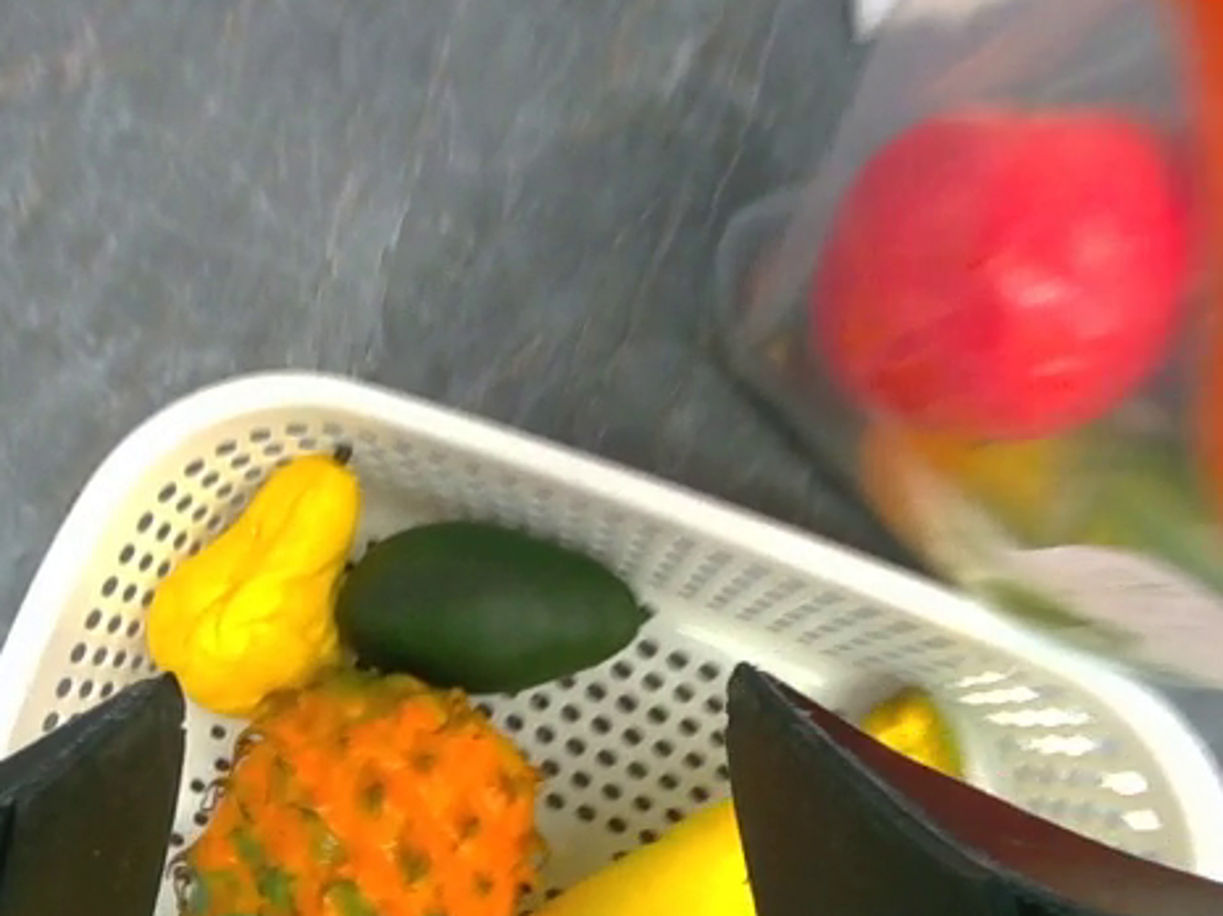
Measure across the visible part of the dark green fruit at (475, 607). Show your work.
Actual span ≈ 9.4 cm
Edges: (350, 572), (621, 649)
Span in pixels = √((621 - 350)² + (649 - 572)²) = 282 px
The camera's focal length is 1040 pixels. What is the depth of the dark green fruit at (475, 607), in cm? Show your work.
Depth = focal length · actual span / span in pixels = 1040 · 9.4 / 282 = 34.7 cm
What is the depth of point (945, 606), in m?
0.29
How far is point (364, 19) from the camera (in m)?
0.41
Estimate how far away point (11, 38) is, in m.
0.42
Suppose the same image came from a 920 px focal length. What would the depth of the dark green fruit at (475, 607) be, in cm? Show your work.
Depth = focal length · actual span / span in pixels = 920 · 9.4 / 282 = 30.7 cm
